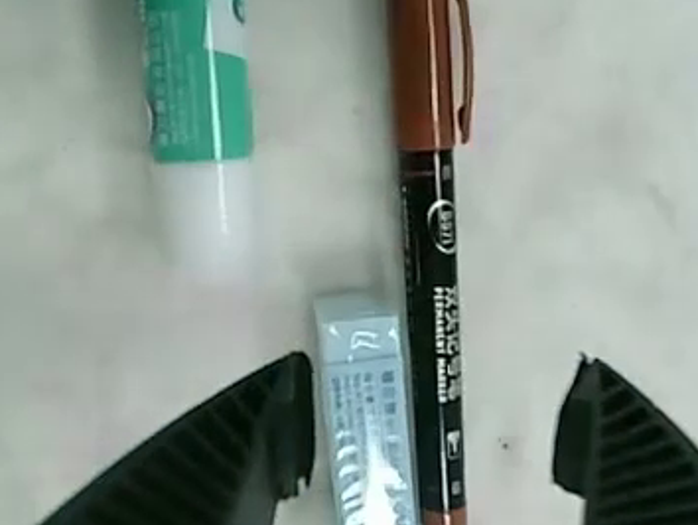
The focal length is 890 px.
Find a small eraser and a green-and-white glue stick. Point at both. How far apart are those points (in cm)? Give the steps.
Small eraser: at (361, 452), depth ≈ 17.7 cm
Green-and-white glue stick: at (186, 70), depth ≈ 16.0 cm
Offset in the image plane ≈ 7.9 cm
Depth offset = 17.7 - 16.0 = 1.7 cm
Distance = √(offset in the image plane² + depth offset²) = √(7.9² + 1.7²) = 8.1 cm
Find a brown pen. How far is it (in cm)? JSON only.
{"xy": [432, 247], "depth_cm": 17.8}
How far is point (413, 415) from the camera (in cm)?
18.4
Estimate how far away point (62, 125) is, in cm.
17.5
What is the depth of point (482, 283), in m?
0.19
